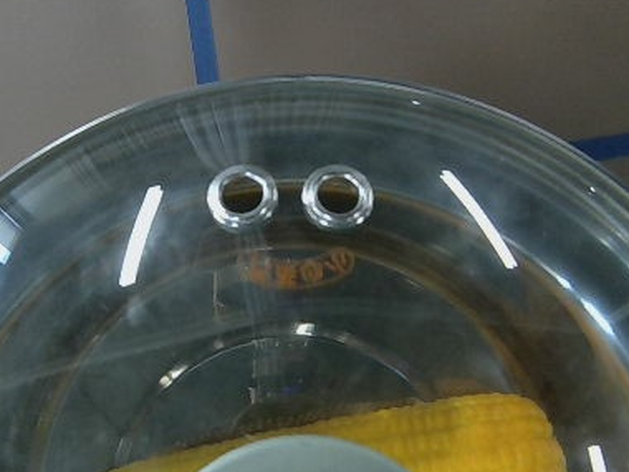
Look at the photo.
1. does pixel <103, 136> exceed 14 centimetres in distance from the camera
Yes.
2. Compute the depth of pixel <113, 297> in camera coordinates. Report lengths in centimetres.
23.2 centimetres.
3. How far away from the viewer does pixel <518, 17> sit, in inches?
13.6 inches.
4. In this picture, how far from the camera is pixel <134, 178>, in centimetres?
20.3 centimetres.
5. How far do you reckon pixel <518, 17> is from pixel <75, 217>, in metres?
0.227 metres.
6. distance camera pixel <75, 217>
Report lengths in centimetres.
20.4 centimetres.
